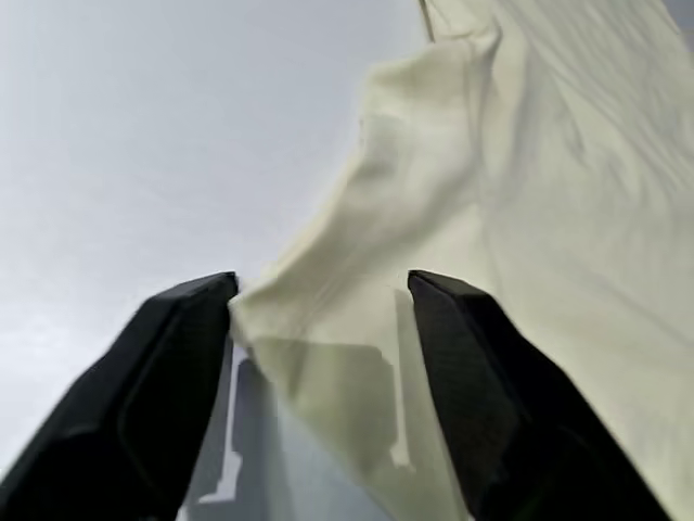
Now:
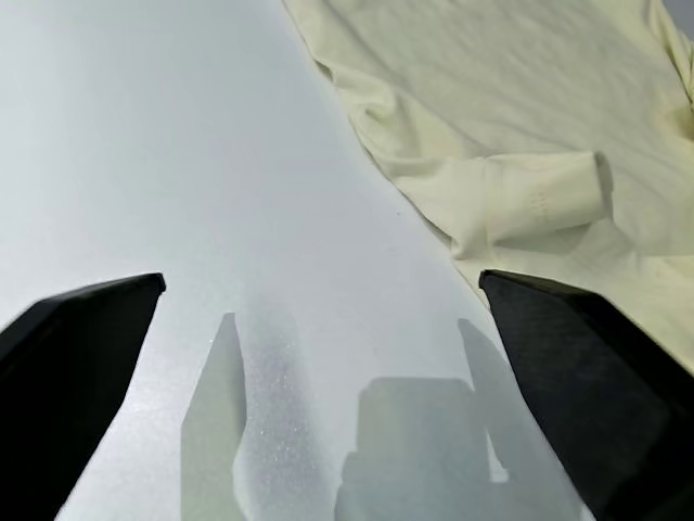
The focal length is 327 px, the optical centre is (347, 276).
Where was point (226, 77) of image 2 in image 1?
out of view
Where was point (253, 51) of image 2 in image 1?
out of view
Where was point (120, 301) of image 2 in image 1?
on the gripper
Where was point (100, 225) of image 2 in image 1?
out of view
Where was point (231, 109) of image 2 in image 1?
out of view
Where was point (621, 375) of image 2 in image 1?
on the gripper
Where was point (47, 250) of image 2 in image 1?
out of view
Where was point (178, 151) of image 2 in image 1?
out of view
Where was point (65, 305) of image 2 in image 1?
on the gripper
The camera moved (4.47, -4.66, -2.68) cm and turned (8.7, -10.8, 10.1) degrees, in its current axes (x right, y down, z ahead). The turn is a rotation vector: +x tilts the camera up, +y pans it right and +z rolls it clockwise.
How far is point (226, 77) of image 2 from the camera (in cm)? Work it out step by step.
Match in image 1: out of view, so can't triangulate
Depth ~ 19.4 cm
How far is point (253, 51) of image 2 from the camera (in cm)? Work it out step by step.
Match in image 1: out of view, so can't triangulate
Depth ~ 20.6 cm
